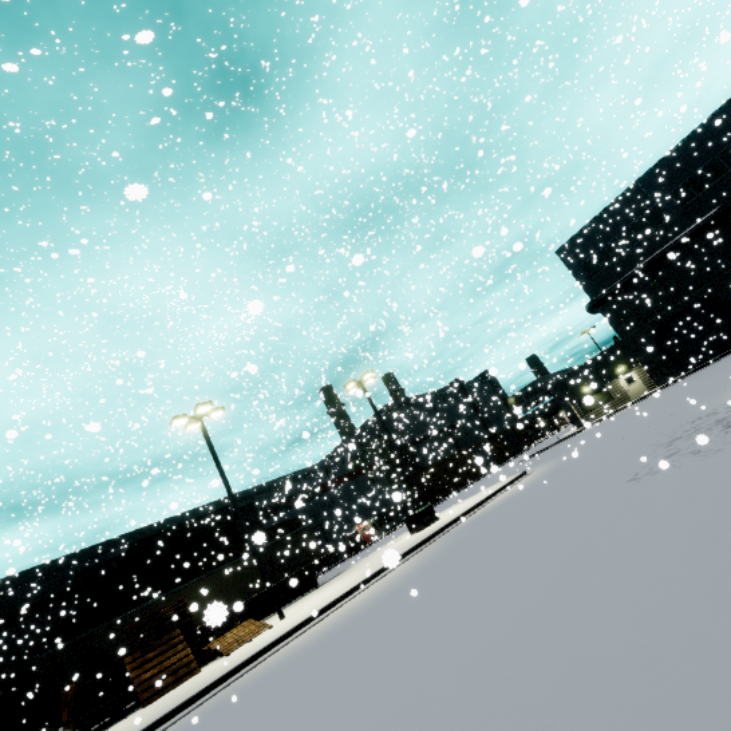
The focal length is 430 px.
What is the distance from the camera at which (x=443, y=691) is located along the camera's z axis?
13.7 feet

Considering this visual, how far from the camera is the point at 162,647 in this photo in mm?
15615

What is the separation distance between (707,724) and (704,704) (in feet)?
0.57

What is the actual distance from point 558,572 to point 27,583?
40.0 metres

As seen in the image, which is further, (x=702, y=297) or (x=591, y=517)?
(x=702, y=297)

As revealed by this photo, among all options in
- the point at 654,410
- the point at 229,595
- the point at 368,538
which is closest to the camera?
the point at 654,410

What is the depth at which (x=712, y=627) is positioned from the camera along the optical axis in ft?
9.40

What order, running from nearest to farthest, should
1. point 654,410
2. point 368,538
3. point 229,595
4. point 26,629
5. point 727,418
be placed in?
point 727,418, point 654,410, point 229,595, point 26,629, point 368,538

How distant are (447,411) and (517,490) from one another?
52782mm

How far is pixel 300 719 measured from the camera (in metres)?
5.67

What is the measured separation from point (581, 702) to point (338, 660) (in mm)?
5944

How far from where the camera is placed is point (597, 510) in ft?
25.6

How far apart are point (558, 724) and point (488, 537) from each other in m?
9.25

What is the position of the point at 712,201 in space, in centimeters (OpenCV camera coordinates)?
(2530, -1177, 3077)

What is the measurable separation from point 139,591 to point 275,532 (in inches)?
375

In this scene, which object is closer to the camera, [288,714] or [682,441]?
[288,714]

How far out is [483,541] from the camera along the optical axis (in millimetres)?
11211

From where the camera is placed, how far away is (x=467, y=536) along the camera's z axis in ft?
45.2

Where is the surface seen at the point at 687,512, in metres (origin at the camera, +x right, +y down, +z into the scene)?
(4.17, 1.92, 5.28)

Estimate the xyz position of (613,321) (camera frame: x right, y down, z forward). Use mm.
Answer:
(21730, -3625, 36737)

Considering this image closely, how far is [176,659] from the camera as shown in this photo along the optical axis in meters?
15.4

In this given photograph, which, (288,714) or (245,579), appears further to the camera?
(245,579)

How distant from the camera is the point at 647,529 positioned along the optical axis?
5442mm
